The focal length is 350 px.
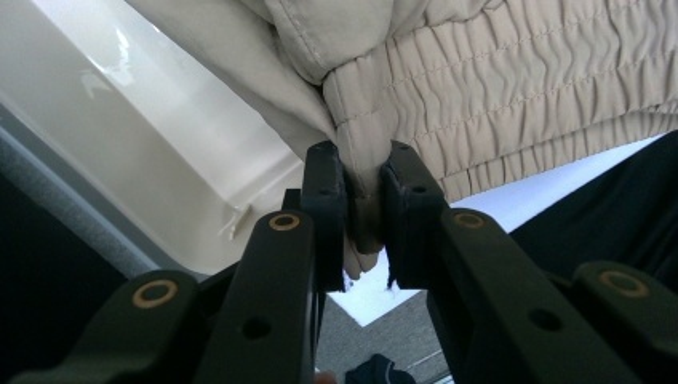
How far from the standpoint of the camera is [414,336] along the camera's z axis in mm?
1186

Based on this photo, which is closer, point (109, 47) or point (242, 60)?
point (242, 60)

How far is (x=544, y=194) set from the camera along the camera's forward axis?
25.5cm

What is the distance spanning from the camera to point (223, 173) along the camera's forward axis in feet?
0.811

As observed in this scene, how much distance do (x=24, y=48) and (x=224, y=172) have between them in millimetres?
135

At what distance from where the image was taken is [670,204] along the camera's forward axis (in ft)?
1.043

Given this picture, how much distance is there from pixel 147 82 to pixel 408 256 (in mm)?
218

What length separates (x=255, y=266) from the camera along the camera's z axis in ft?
0.214

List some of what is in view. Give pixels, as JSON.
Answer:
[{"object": "elastic waistband", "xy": [498, 120]}]

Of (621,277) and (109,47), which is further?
(109,47)

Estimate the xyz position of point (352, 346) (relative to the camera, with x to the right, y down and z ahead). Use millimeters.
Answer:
(46, 534, 1199)

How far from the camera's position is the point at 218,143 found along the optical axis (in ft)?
0.787

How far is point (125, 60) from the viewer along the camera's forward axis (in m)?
0.220

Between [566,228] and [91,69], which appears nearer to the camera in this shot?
[91,69]

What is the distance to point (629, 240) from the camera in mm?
333

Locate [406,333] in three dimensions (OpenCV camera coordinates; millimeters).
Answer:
(231, 483, 1183)

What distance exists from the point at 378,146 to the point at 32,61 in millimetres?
234

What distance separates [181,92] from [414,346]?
120.0cm
